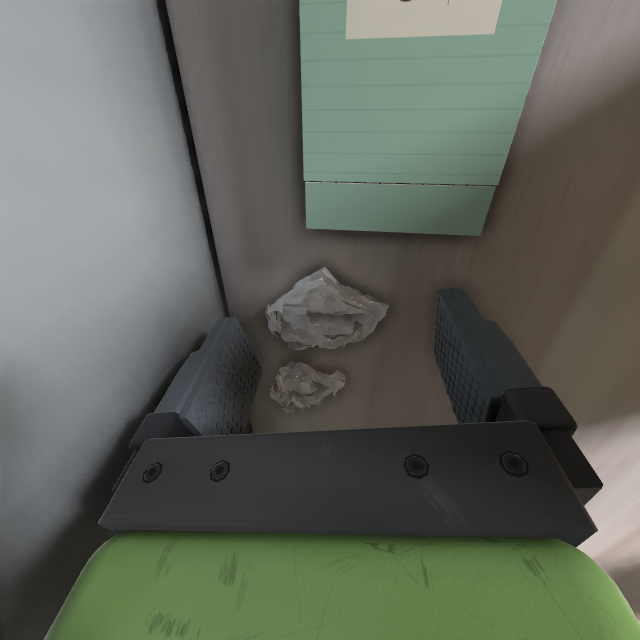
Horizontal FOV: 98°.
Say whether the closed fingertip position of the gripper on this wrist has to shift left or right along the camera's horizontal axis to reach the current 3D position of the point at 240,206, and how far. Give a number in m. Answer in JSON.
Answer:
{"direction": "left", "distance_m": 0.045}

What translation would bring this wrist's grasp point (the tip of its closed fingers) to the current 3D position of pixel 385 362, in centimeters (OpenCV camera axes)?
(3.1, 1.8, 3.4)

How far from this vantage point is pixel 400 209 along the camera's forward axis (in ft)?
0.335

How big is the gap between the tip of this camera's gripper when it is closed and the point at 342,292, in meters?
0.020

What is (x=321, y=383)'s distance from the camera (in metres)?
0.171

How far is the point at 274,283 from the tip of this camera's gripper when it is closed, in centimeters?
4.5

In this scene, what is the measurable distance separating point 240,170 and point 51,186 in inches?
2.67

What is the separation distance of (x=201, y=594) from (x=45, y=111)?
0.353 ft

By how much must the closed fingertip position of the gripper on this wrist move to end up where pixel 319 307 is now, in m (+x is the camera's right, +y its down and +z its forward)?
(-0.009, -0.013, -0.001)

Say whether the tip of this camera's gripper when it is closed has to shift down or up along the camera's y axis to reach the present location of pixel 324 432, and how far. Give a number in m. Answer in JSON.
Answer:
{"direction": "down", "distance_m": 0.019}

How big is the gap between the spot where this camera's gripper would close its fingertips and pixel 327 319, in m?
0.011

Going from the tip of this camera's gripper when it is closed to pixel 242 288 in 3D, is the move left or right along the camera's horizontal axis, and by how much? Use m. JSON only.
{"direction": "left", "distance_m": 0.051}

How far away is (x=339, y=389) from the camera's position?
0.599 feet

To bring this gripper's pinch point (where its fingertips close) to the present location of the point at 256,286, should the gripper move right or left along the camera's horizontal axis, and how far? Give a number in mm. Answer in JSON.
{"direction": "left", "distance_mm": 42}

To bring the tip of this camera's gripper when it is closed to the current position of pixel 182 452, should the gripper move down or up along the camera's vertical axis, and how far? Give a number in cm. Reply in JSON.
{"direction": "down", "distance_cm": 2.6}

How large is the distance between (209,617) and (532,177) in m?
0.155

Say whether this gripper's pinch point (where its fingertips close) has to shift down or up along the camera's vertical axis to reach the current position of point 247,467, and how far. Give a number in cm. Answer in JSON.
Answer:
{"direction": "down", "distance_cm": 2.6}

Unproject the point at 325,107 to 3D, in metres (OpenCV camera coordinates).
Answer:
(0.002, -0.068, 0.089)

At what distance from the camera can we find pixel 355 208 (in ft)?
0.342

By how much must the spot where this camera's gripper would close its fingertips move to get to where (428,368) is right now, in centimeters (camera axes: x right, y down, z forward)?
(5.5, 2.1, 3.2)
